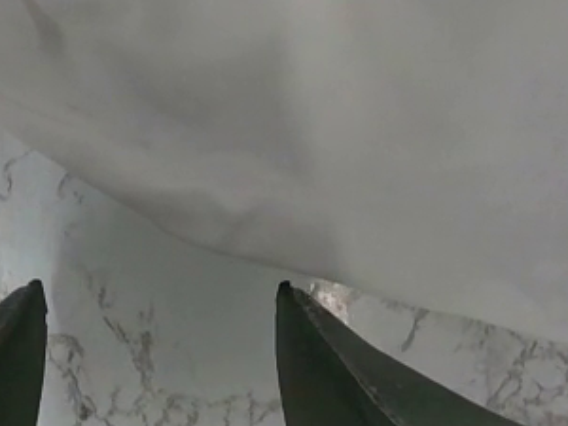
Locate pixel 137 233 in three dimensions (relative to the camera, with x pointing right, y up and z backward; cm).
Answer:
(-3.2, -0.5, -15.8)

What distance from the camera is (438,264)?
0.551 feet

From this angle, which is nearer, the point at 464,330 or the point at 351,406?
the point at 351,406

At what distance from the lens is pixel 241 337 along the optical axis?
165mm

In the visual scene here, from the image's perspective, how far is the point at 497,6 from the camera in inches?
6.34

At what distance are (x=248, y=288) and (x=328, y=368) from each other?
0.059m

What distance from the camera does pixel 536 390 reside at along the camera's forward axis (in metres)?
0.175

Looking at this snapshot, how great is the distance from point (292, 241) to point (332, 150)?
2.1cm

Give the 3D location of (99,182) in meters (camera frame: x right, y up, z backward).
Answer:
(-0.040, 0.006, -0.155)

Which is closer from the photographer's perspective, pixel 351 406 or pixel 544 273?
pixel 351 406

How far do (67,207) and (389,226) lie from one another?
7.0 cm

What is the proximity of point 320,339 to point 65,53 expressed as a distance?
8.2 centimetres

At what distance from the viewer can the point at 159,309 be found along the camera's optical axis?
0.161m

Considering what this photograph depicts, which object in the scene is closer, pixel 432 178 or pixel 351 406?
pixel 351 406

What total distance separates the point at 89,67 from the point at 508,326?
107 millimetres

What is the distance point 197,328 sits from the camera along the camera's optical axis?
163 mm

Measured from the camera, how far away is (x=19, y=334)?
119 millimetres

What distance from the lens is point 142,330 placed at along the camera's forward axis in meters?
0.162

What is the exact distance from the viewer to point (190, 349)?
16.4 cm

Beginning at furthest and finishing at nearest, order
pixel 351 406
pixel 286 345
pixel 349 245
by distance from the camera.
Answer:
pixel 349 245 > pixel 286 345 > pixel 351 406

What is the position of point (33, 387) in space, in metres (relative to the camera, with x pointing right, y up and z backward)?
(-0.045, -0.032, -0.130)

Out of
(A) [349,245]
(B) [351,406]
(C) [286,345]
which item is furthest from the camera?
(A) [349,245]

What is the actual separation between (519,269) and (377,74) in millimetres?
53
